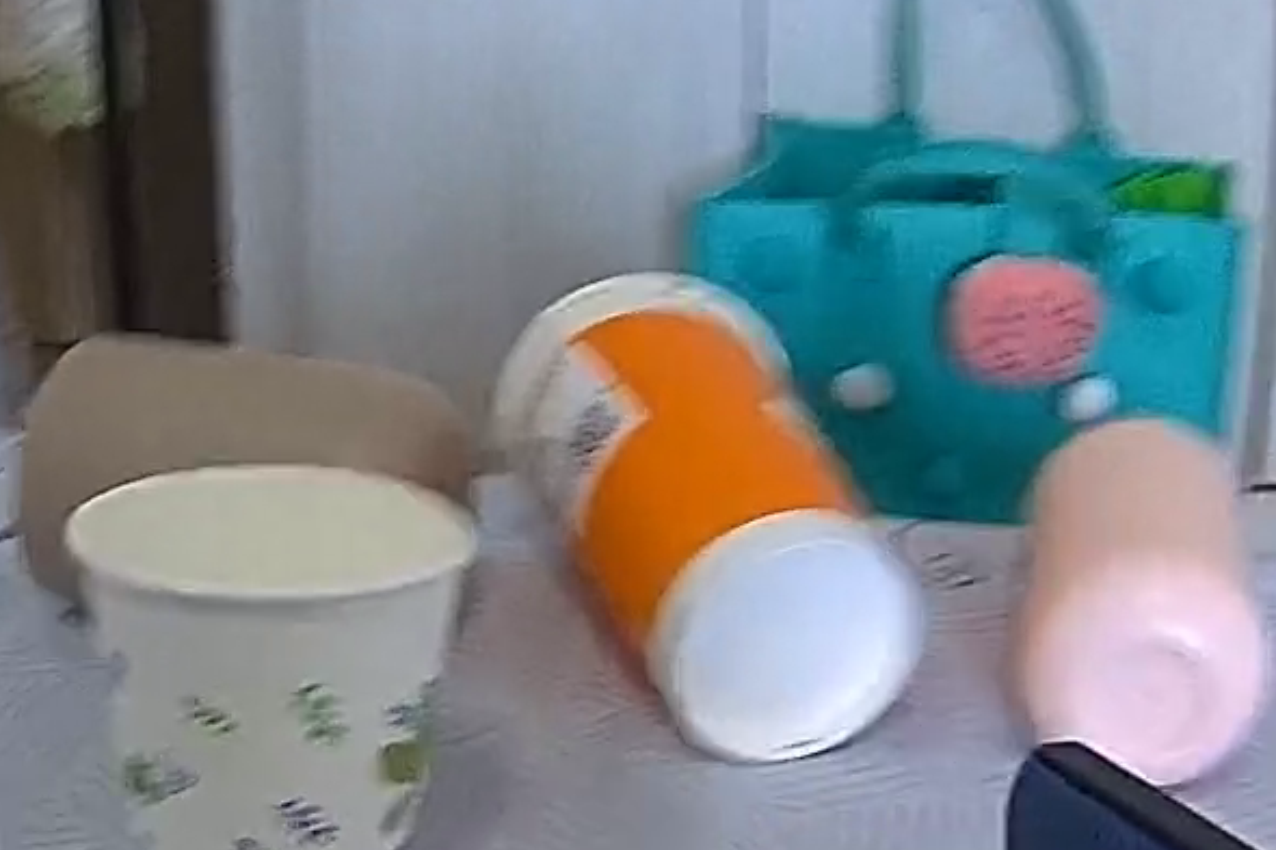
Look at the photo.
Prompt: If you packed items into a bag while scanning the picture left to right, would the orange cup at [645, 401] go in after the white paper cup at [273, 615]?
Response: Yes.

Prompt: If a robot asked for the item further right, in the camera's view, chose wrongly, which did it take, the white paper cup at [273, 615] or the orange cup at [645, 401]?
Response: The white paper cup.

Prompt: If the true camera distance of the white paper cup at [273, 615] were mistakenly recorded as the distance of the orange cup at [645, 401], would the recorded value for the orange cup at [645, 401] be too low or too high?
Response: Too low.

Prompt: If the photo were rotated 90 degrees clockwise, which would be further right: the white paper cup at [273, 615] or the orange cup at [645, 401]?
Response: The orange cup.

